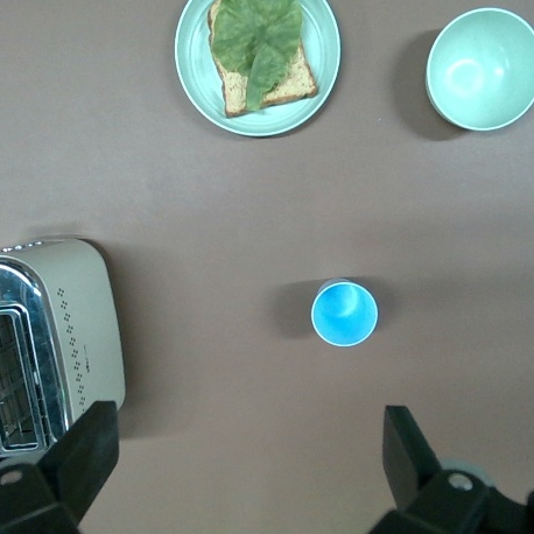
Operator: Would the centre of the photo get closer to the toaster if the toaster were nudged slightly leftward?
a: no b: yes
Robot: a: no
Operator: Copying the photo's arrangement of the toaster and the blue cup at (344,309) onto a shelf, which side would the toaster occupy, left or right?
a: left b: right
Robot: a: left
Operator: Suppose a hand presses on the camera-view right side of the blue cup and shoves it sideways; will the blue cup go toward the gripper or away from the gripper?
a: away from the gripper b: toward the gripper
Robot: b: toward the gripper
